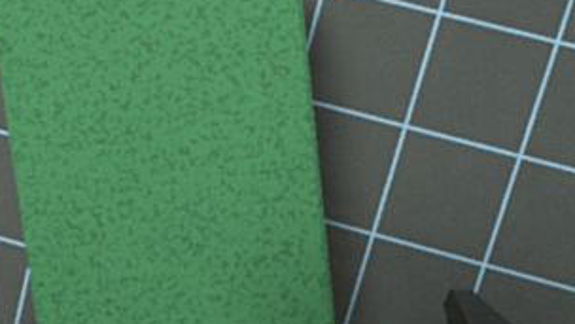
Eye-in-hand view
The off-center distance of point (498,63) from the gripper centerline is 6.8 centimeters right.
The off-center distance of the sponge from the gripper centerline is 0.8 centimeters left.
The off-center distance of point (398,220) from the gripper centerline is 4.6 centimeters right.
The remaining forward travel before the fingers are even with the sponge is 0.8 centimeters.
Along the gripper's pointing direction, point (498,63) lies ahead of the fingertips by 4.6 centimeters.
